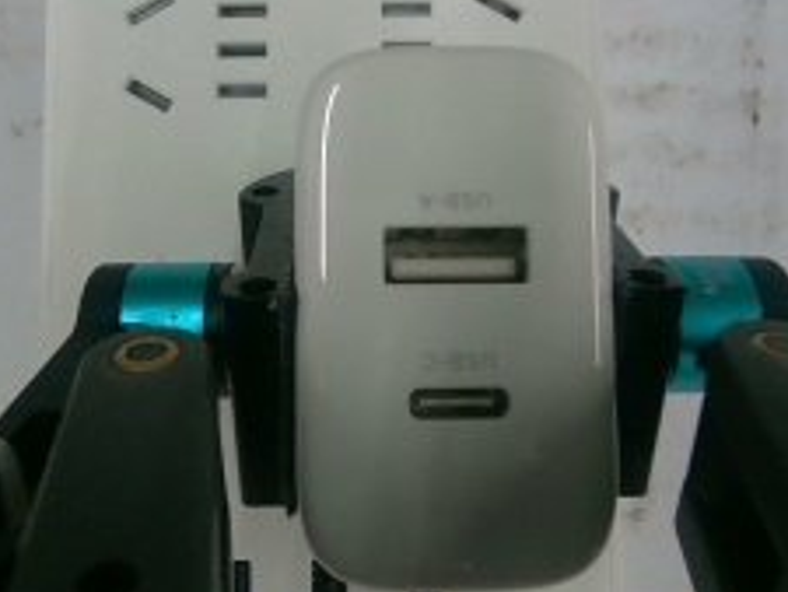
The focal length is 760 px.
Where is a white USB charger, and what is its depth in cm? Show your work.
Position in the image: (457, 317)
Edge pixels: (455, 47), (455, 590)
Apparent span = 590 − 47 = 543 px
Physical span ≈ 5.8 cm
Depth = focal length × physical span ÷ apparent span = 760 × 5.8 ÷ 543 = 8.1 cm
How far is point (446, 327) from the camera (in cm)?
7.9
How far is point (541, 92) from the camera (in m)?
0.082
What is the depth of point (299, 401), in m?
0.083
